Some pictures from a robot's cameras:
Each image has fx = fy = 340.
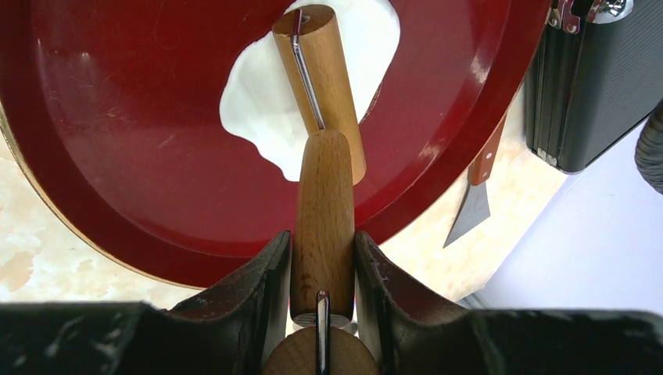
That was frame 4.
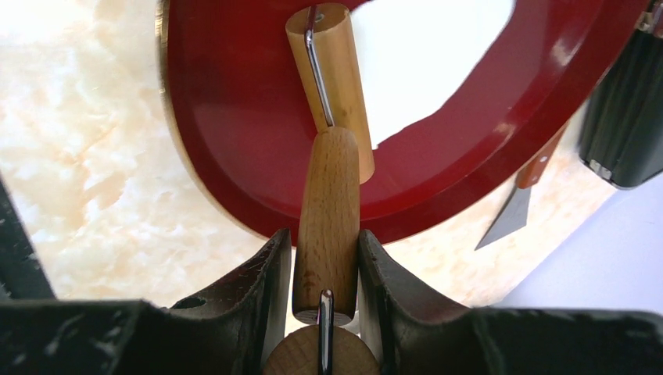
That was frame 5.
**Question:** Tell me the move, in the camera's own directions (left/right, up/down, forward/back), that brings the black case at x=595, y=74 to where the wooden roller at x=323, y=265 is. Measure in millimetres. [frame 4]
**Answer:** Left by 187 millimeters; down by 108 millimeters; back by 112 millimeters

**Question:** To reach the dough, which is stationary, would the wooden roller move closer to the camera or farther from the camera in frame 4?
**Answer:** Farther

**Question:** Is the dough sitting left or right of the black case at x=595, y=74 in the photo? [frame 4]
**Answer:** Left

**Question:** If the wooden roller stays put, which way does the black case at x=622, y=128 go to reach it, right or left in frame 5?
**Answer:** Left

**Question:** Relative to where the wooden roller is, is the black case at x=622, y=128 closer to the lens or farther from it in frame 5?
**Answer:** Farther

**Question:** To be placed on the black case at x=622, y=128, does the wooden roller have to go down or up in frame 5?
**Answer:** Up

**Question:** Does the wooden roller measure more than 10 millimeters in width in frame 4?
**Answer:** Yes

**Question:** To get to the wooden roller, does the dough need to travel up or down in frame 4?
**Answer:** Down

